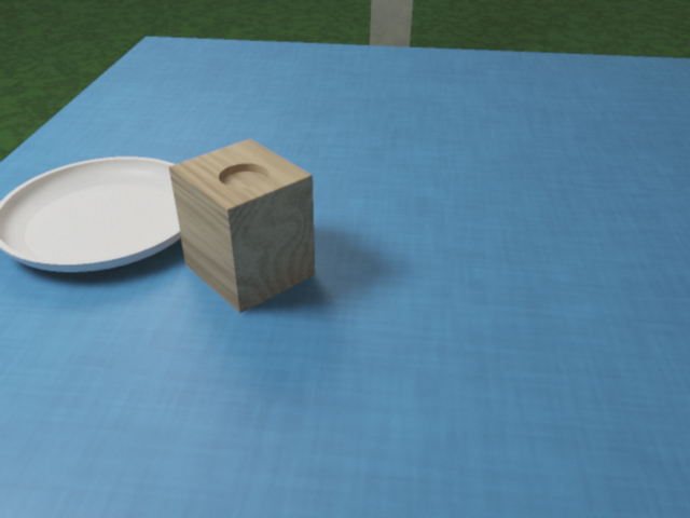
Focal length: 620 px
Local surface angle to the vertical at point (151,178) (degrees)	61
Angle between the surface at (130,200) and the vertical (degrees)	90
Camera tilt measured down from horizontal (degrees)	36
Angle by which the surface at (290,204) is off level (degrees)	90
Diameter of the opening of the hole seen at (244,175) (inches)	1.2
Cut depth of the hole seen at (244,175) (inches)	0.2
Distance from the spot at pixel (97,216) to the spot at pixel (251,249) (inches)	6.4
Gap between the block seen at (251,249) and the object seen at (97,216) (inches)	0.4
